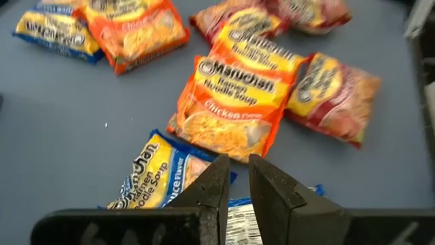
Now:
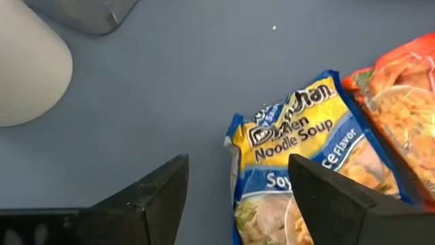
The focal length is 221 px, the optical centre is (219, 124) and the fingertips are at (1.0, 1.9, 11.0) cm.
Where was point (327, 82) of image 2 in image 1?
[152, 139]
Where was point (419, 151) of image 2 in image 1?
[220, 143]
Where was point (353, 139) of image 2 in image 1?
[183, 163]
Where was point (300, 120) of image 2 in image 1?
[147, 175]
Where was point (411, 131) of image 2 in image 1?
[210, 136]
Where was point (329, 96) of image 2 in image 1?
[156, 149]
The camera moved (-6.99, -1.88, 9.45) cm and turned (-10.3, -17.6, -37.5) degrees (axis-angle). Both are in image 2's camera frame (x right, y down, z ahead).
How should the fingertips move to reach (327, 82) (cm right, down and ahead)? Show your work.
Same point in image 1: (152, 139)
Lens distortion: small
With the camera's turn undone = (152, 139) rotated by (10.3, 17.6, 37.5) degrees = (234, 80)
Shift in x = 234 - 327 = -93 px
Pixels from centre = 234 - 219 = 15 px
Depth = (focal length * move right - pixels from centre * move ahead) / shift = (221 * (-6.99) - 15 * 9.45) / (-93) = (-1544.79 - 141.75) / (-93) = -1686.54 / (-93) = 18.1 cm
Right of the camera ~ 9.0 cm
Down from the camera ~ -3.5 cm
From the fingertips = (right, down, depth) - fingertips = (9.0, -3.5, 18.1) - (1.0, 1.9, 11.0) = (8.0, -5.4, 7.1) cm
Is that point where the fingertips would close? no
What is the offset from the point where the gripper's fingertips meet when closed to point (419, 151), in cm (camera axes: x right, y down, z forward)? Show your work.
Same point in image 1: (220, 143)
Lens distortion: small
With the camera's turn undone = (220, 143) rotated by (10.3, 17.6, 37.5) degrees = (286, 125)
Shift in x = 286 - 419 = -133 px
Pixels from centre = 286 - 219 = 67 px
Depth = (focal length * move right - pixels from centre * move ahead) / shift = (221 * (-6.99) - 67 * 9.45) / (-133) = (-1544.79 - 633.15) / (-133) = -2177.94 / (-133) = 16.4 cm
Right of the camera ~ 15.1 cm
Down from the camera ~ 2.0 cm
From the fingertips = (right, down, depth) - fingertips = (15.1, 2.0, 16.4) - (1.0, 1.9, 11.0) = (14.1, 0.1, 5.4) cm
Is that point where the fingertips would close? no
